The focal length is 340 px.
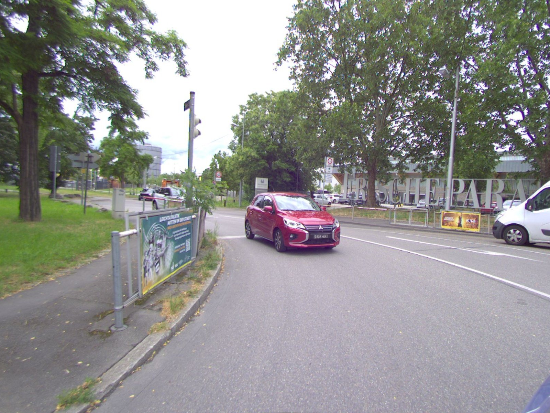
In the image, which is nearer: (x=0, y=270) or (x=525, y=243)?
(x=0, y=270)

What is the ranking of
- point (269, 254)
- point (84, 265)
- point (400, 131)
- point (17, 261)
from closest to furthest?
point (17, 261) < point (84, 265) < point (269, 254) < point (400, 131)

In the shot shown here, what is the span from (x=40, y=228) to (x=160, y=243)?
19.8 ft

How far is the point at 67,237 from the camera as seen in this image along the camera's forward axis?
758 centimetres

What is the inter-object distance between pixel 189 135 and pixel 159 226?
388cm

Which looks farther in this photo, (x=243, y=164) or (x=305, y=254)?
(x=243, y=164)

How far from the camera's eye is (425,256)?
8.15 m

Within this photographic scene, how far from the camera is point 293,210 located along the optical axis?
8.83 meters

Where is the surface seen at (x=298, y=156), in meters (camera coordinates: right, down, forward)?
(1.86, -3.82, 26.92)

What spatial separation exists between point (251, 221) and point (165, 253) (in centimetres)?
593

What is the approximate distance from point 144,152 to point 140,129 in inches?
153

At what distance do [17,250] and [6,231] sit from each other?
2.31 metres

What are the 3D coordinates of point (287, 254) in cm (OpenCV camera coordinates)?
(30, 110, 817)

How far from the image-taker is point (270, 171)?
37.9m

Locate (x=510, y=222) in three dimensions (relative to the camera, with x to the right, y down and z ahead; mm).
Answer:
(8069, 533, 11346)

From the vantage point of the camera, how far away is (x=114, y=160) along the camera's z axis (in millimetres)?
57615

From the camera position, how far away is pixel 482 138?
58.0ft

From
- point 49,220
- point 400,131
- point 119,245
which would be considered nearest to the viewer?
point 119,245

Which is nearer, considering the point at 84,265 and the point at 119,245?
the point at 119,245

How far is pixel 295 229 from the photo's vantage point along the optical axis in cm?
822

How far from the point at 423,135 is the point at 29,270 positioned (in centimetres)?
2830

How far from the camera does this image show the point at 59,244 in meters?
6.78

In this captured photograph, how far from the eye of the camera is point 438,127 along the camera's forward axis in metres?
26.4
